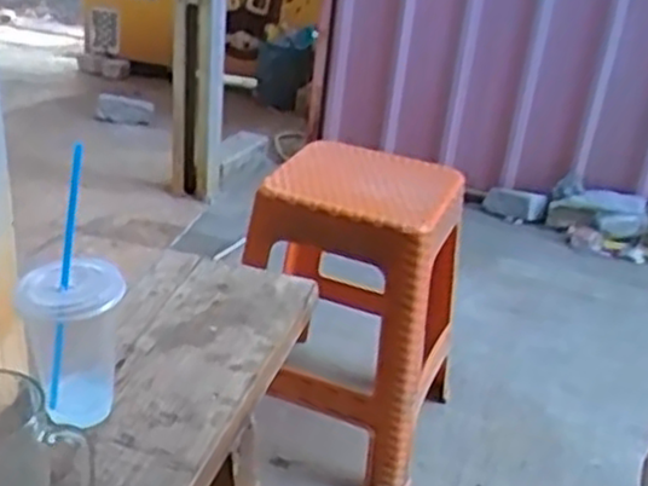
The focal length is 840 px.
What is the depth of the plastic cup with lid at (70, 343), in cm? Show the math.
Endpoints: (77, 257), (58, 424)
Physical size ≈ 14.5 cm
Size in the image = √((77 - 58)² + (424 - 257)²) = 168 px
Distance from the camera = focal length × physical size / size in the image = 840 × 14.5 / 168 = 72.5 cm
